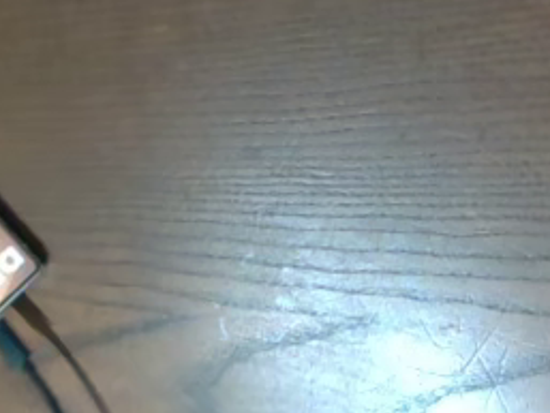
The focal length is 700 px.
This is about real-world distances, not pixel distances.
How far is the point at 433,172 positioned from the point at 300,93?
2.32 inches

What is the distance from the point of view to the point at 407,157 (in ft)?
0.881

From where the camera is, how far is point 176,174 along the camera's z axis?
0.963ft

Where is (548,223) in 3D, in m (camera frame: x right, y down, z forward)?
(0.100, 0.006, 0.263)

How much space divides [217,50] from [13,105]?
3.93 inches

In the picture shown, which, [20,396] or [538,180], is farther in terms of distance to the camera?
[20,396]

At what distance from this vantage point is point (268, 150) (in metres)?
0.281

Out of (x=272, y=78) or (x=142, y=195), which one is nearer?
(x=272, y=78)

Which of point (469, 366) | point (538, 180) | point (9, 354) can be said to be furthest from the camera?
point (9, 354)

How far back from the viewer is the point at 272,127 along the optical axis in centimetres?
27.8

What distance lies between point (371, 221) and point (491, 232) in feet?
0.147

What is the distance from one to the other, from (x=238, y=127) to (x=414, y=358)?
0.390ft

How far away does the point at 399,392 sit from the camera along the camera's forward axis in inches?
11.69

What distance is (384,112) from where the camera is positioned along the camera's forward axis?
26.6 cm

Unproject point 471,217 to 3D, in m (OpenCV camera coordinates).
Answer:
(0.074, 0.004, 0.269)

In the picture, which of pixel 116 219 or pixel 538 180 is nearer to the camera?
pixel 538 180

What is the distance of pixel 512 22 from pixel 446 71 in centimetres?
2.7

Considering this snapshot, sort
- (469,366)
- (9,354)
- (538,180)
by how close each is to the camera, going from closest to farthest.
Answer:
1. (538,180)
2. (469,366)
3. (9,354)

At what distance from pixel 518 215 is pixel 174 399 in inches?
6.87

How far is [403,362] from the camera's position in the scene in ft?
0.960

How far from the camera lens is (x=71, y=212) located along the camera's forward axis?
0.311 meters

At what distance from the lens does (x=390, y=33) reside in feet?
0.844

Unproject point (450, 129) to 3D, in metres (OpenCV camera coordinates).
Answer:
(0.064, -0.029, 0.262)
